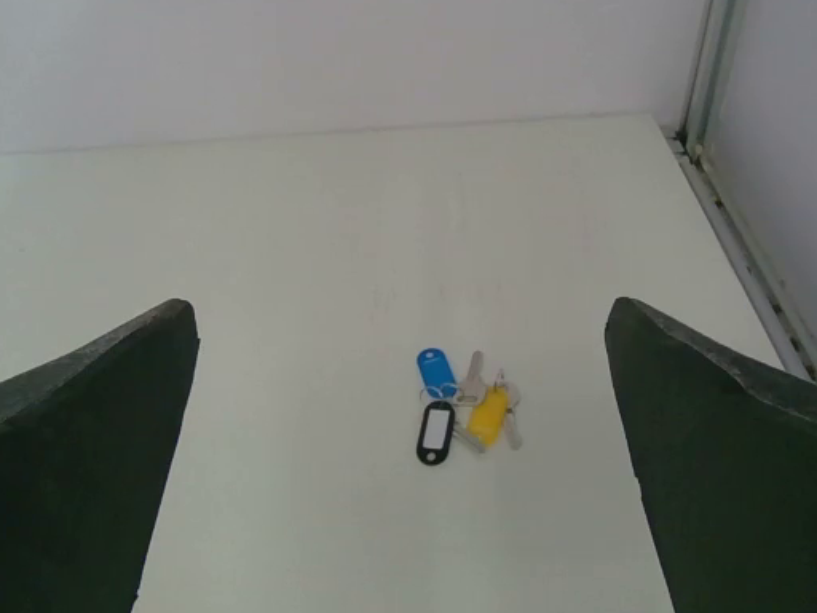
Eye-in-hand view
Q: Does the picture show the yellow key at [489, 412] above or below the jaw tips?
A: below
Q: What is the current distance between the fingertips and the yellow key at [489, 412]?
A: about 351 millimeters
